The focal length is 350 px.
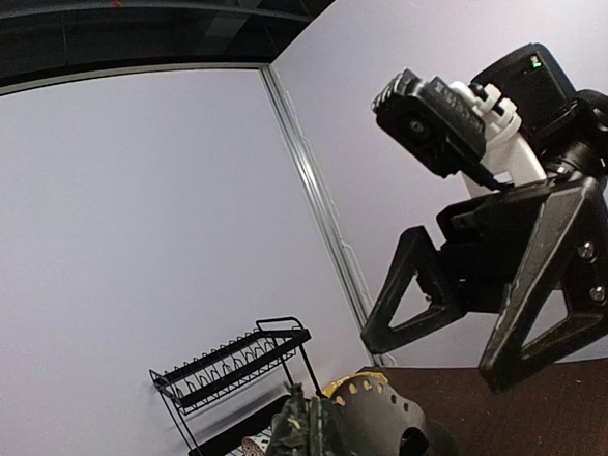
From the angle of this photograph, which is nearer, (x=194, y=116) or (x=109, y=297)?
(x=109, y=297)

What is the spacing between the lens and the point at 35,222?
546 mm

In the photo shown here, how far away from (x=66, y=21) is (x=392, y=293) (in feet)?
10.873

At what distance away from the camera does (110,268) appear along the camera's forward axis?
619mm

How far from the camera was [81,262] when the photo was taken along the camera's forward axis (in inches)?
23.07

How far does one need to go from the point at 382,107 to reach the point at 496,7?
572mm

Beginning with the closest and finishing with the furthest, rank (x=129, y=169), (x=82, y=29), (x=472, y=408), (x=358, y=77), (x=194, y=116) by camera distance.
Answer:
(x=472, y=408) < (x=129, y=169) < (x=358, y=77) < (x=194, y=116) < (x=82, y=29)

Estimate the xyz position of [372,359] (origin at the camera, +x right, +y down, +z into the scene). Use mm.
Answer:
(199, 381, 953)

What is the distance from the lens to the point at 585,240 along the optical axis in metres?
0.101

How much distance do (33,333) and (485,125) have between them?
0.728 meters

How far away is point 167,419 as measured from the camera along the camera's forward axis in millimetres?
597

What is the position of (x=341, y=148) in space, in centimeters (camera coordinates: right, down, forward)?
(9.5, -20.2, 87.2)

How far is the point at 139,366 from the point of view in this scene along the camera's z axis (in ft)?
1.967

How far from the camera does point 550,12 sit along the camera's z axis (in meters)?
0.415

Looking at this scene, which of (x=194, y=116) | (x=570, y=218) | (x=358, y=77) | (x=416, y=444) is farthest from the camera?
(x=194, y=116)

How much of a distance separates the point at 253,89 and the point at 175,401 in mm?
827

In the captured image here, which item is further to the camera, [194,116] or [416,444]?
[194,116]

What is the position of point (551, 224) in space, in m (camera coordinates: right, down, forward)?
(0.093, -0.002, 0.108)

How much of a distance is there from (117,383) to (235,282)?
13.61 inches

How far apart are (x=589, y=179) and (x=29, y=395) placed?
0.781m

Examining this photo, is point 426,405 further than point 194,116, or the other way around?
point 194,116

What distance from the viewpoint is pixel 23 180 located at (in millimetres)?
543

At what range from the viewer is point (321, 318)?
0.891 m
